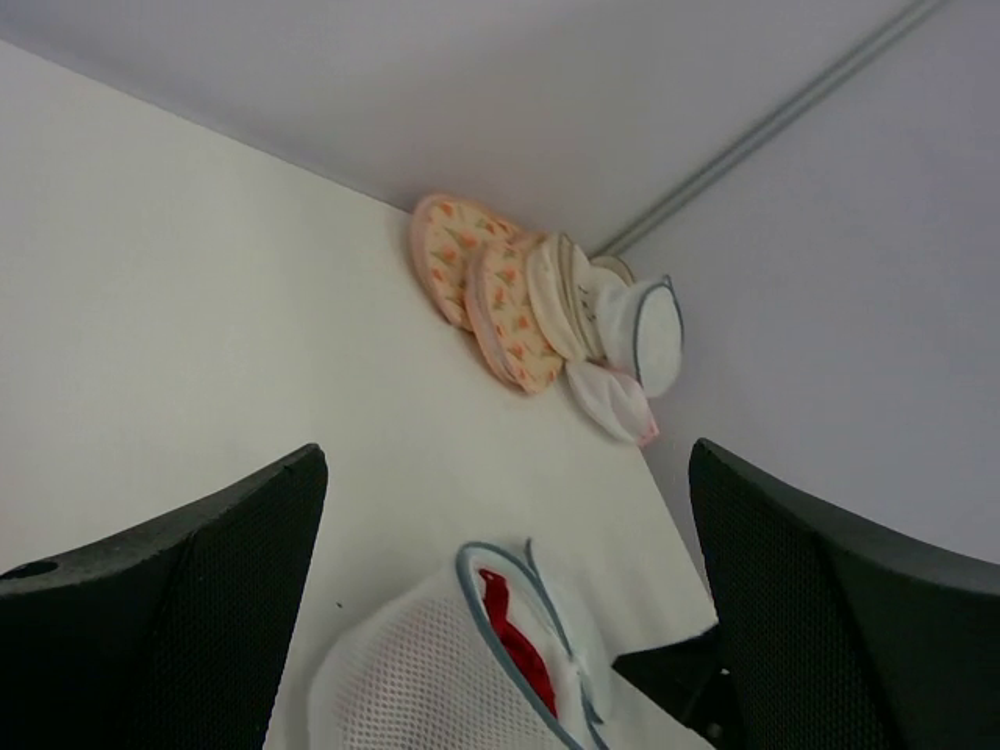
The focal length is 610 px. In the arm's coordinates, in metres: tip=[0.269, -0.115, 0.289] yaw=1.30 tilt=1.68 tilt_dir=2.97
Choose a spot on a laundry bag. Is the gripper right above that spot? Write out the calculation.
Laundry bag: pixel (414, 680)
Going straight down, the gripper lands at: (95, 741)
Error right in the picture ≈ 0.115 m
Error up in the picture ≈ 0.034 m
Picture right, in the arm's axes = (cos(yaw), sin(yaw)) = (cos(1.30), sin(1.30)) = (0.267, 0.964)
Picture up, in the arm's axes = (-sin(yaw), cos(yaw)) = (-0.964, 0.267)
Move = error right * picture right + error up * picture up = 0.115 * (0.267, 0.964) + 0.034 * (-0.964, 0.267) = (-0.002, 0.120) m
New position = tip + move = (0.269, -0.115) + (-0.002, 0.120) = (0.267, 0.005) m
Distance to move = sqrt((-0.002)^2 + 0.120^2) = 0.120 m
Lined up (within 0.02 m)? 0.120 >= 0.02, so no
